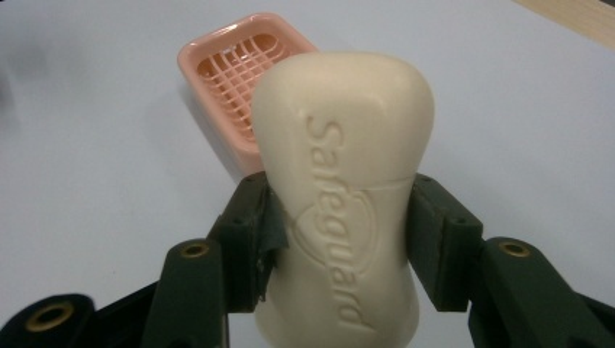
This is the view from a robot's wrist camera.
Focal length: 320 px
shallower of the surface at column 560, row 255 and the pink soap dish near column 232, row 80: the surface at column 560, row 255
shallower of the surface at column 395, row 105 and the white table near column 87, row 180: the surface at column 395, row 105
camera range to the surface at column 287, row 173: 8cm
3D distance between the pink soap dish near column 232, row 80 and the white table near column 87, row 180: 12cm
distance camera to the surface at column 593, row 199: 19cm
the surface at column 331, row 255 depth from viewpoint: 8cm
